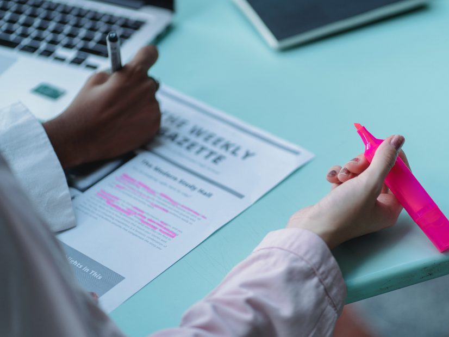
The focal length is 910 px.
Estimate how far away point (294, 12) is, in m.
1.002
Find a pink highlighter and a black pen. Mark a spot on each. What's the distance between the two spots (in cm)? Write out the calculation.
Pink highlighter: pixel (413, 197), depth ≈ 74.3 cm
Black pen: pixel (114, 50), depth ≈ 84.3 cm
Difference across the image ≈ 29.4 cm
Depth difference = 84.3 - 74.3 = 10.0 cm
Total distance = sqrt(difference across the image^2 + depth difference^2) = sqrt(29.4^2 + 10.0^2) = 31.1 cm
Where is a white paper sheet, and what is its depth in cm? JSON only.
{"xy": [169, 195], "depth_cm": 80.7}
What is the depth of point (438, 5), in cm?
103.2
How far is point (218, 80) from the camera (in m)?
0.939
